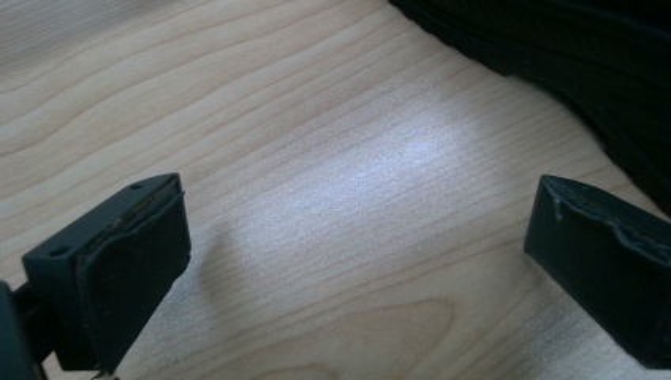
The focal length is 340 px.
In the real scene, the spot at pixel (519, 304) and the spot at pixel (410, 271) are separated by 3.2 centimetres, point to point.
From where the picture was taken, the spot at pixel (402, 48) is about 13.0 centimetres away.
The spot at pixel (352, 97) and the spot at pixel (249, 239) sit about 6.1 centimetres from each other.
A straight line from the spot at pixel (184, 75) to the spot at pixel (223, 30) would be 2.5 centimetres long.
As for the spot at pixel (184, 75) and the spot at pixel (249, 239), the farther away is the spot at pixel (184, 75).
Measured from the camera, the spot at pixel (519, 304) is 9.8 centimetres away.
Seen from the camera, the spot at pixel (223, 30) lies at a depth of 13.6 centimetres.
In this image, the depth of the spot at pixel (410, 271) is roughly 10.2 centimetres.
